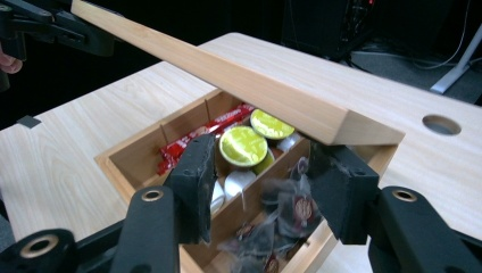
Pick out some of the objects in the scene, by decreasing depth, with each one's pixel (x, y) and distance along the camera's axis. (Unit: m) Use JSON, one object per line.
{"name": "wooden box", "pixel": [131, 165], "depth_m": 0.293}
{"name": "red snack packet", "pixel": [172, 152], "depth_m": 0.292}

